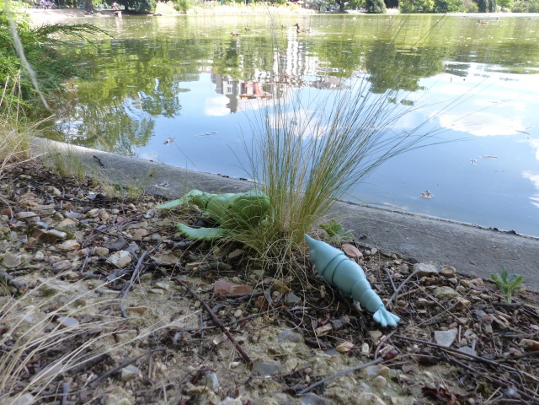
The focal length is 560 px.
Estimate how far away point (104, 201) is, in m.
0.957
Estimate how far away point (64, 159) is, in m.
1.093
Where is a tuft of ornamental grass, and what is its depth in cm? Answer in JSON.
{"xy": [320, 155], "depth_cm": 76.7}
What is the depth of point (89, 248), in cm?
79.4
